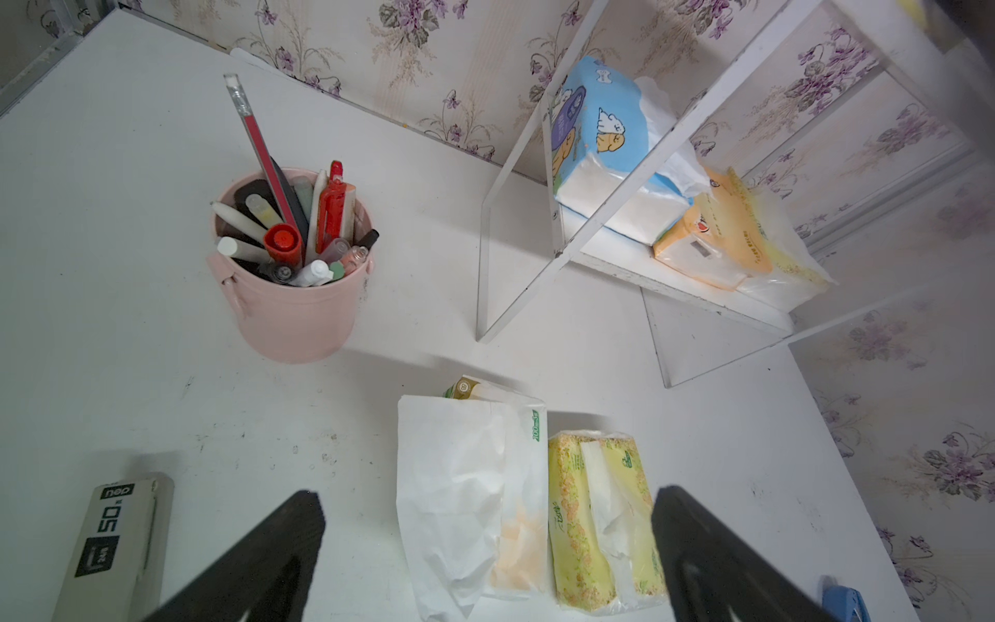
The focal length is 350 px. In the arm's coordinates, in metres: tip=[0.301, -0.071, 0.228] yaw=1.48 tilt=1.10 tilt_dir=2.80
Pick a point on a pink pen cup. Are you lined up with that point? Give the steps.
Pink pen cup: pixel (295, 322)
Spot straight below the gripper: (363, 533)
Error right in the image ≈ -0.077 m
Error up in the image ≈ 0.111 m
Image right, in the arm's axes = (cos(yaw), sin(yaw)) = (cos(1.48), sin(1.48)) = (0.091, 0.996)
Image up, in the arm's axes = (-sin(yaw), cos(yaw)) = (-0.996, 0.091)
Move = error right × image right + error up × image up = -0.077 × (0.091, 0.996) + 0.111 × (-0.996, 0.091) = (-0.118, -0.067) m
Goal = tip + move = (0.301, -0.071) + (-0.118, -0.067) = (0.183, -0.138) m
Distance to move = √((-0.118)² + (-0.067)²) = 0.136 m
Lined up (within 0.02 m)? 0.136 ≥ 0.02, so no
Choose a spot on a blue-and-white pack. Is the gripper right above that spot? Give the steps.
Blue-and-white pack: pixel (609, 113)
Spot straight below the gripper: (363, 533)
Error right in the image ≈ 0.096 m
Error up in the image ≈ 0.247 m
Image right, in the arm's axes = (cos(yaw), sin(yaw)) = (cos(1.48), sin(1.48)) = (0.091, 0.996)
Image up, in the arm's axes = (-sin(yaw), cos(yaw)) = (-0.996, 0.091)
Move = error right × image right + error up × image up = 0.096 × (0.091, 0.996) + 0.247 × (-0.996, 0.091) = (-0.237, 0.118) m
Goal = tip + move = (0.301, -0.071) + (-0.237, 0.118) = (0.064, 0.047) m
Distance to move = √((-0.237)² + 0.118²) = 0.265 m
Lined up (within 0.02 m)? 0.265 ≥ 0.02, so no
